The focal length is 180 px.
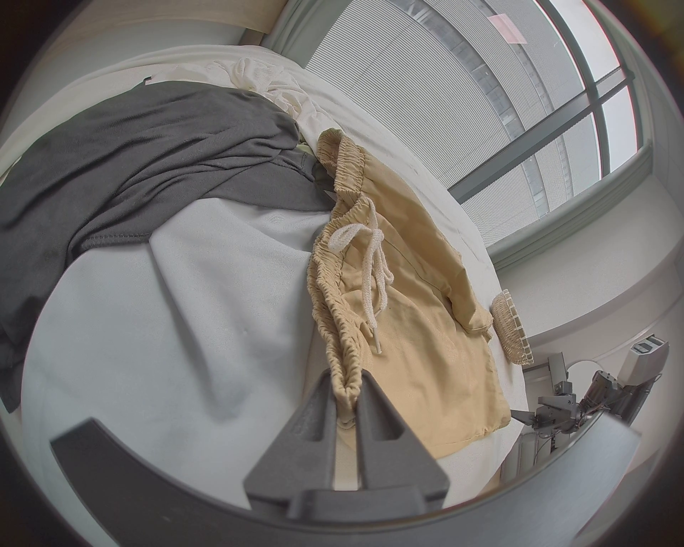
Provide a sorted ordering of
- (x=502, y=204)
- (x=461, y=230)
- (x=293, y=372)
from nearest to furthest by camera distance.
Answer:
(x=293, y=372) < (x=461, y=230) < (x=502, y=204)

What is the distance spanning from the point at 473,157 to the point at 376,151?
117.2 centimetres

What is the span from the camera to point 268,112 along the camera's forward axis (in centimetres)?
14.4

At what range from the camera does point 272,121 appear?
0.144m

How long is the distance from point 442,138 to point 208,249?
4.735ft

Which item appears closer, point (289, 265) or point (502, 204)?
point (289, 265)

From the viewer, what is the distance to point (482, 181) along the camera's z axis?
1.033 m

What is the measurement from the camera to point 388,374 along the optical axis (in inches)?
6.32

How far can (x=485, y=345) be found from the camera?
0.341 m

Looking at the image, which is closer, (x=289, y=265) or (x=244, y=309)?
(x=244, y=309)

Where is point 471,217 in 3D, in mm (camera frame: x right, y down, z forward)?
(1095, -469, 1310)

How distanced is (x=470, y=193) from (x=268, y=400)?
159.4cm

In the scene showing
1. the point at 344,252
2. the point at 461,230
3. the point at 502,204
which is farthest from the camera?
the point at 502,204

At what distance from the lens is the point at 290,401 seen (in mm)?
102

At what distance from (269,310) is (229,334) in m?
0.028

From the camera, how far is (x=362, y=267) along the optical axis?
137mm

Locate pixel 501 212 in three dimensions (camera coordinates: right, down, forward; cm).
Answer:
(134.8, -51.4, 119.5)

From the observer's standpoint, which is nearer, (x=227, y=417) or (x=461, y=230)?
(x=227, y=417)

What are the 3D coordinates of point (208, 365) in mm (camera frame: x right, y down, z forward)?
(-69, 48, 77)

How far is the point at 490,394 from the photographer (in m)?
0.267

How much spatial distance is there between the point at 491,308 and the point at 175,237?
2.422 feet

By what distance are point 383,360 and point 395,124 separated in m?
1.307

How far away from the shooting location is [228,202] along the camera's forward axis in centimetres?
10.8
